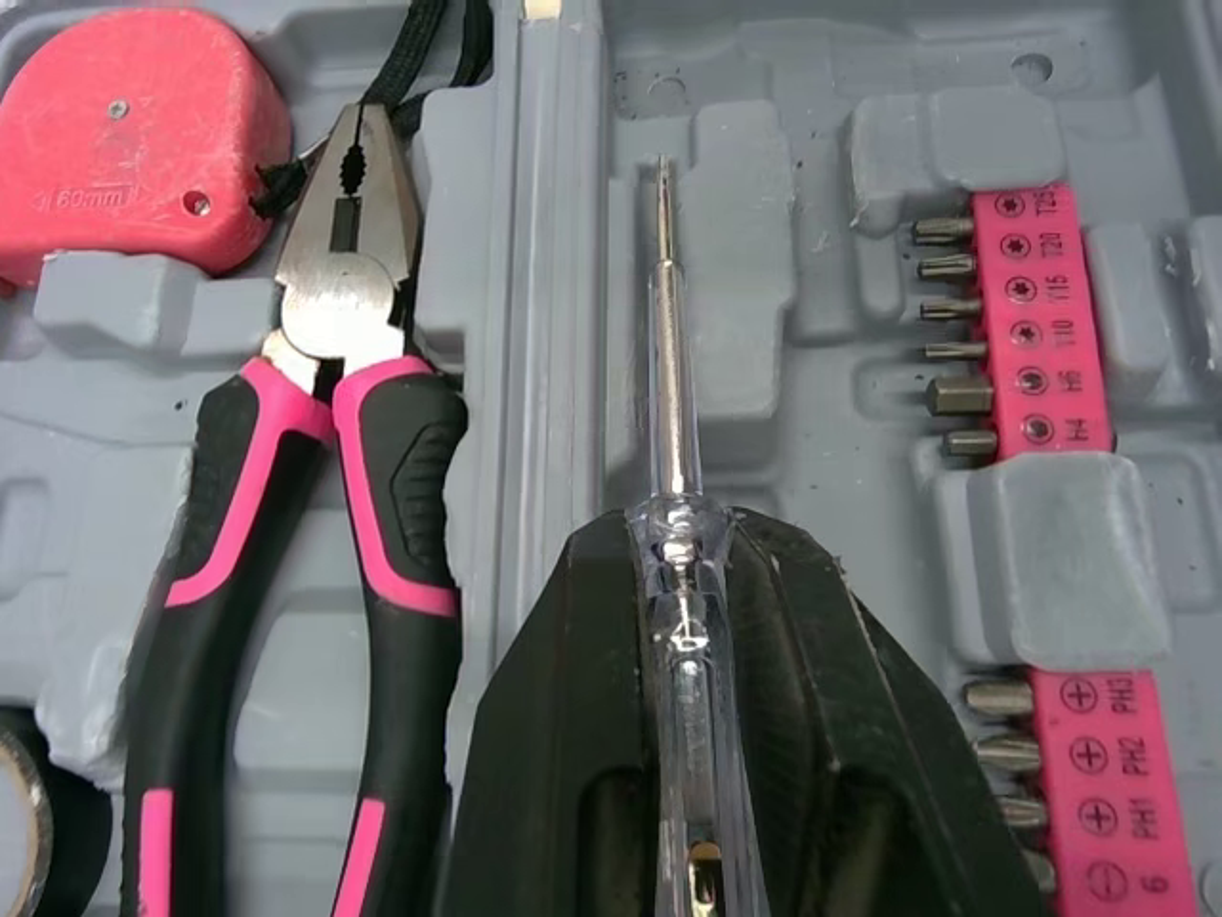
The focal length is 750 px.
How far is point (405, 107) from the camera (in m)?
0.152
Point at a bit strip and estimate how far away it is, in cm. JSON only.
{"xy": [1074, 428], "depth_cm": 11.3}
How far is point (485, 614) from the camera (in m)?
0.115
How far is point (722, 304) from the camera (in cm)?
12.5
